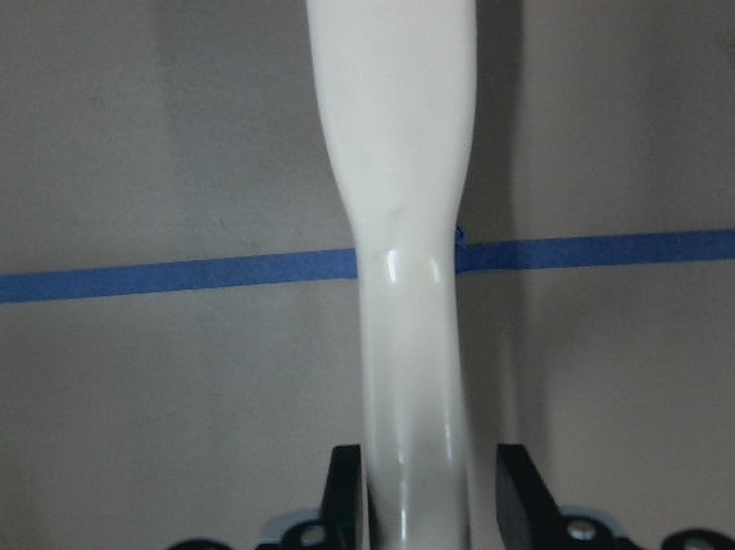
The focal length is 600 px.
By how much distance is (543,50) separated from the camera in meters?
0.181

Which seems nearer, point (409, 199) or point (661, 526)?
point (409, 199)

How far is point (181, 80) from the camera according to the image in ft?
0.624

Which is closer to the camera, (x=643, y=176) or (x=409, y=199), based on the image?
(x=409, y=199)

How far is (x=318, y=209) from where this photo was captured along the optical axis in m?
0.197

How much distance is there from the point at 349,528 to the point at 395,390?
0.035 meters

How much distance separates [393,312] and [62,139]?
13.0 cm

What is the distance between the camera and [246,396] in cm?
21.3

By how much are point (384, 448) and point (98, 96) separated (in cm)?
14.3

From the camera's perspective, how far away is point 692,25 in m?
0.177

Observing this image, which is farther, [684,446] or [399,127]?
[684,446]

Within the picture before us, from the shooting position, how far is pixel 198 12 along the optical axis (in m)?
0.185

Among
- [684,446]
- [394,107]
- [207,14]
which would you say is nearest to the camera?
[394,107]

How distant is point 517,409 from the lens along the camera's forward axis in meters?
0.208

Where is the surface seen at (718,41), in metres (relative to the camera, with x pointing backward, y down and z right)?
(-0.178, -0.071, 0.108)

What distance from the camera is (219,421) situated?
0.216 metres

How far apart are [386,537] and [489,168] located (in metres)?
0.113

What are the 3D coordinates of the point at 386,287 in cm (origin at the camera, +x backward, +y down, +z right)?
(-14.4, 0.3, 0.5)

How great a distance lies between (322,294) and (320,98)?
7.7cm

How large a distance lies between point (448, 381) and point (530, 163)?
0.084 m

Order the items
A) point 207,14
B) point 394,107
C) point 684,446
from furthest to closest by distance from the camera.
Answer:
point 684,446, point 207,14, point 394,107

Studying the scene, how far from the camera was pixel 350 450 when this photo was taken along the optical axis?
0.154m

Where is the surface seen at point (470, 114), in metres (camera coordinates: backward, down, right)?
(-0.140, -0.038, 0.024)
